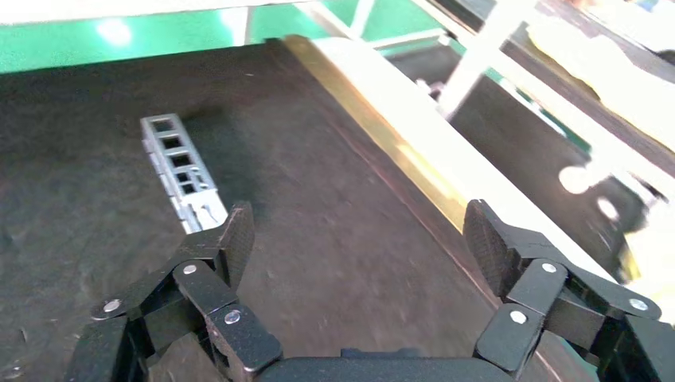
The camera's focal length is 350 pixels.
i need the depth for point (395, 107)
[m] Approximately 0.475 m.
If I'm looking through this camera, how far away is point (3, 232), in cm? Approximately 21.1 cm.
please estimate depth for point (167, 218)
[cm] Approximately 25.1 cm.
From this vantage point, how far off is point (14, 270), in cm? Approximately 20.2 cm.
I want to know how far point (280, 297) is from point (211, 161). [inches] Approximately 5.1 in.
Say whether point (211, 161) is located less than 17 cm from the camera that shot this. No.
